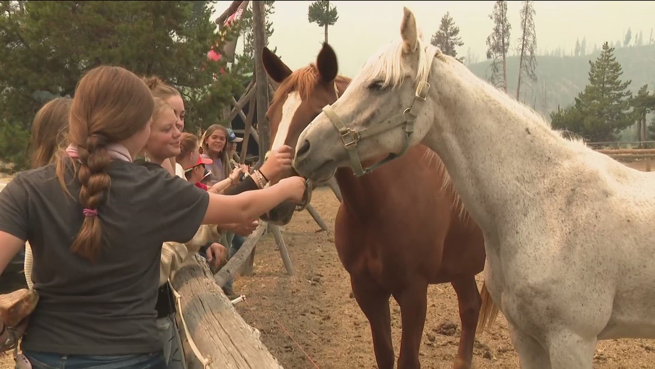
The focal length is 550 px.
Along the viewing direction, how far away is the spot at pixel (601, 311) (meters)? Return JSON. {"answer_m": 1.72}
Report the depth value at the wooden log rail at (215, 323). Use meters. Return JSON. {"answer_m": 1.80}
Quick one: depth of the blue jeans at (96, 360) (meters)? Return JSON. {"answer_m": 1.37}
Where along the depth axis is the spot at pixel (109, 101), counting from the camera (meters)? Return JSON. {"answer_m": 1.34}
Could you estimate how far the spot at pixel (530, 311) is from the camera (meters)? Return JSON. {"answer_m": 1.76}
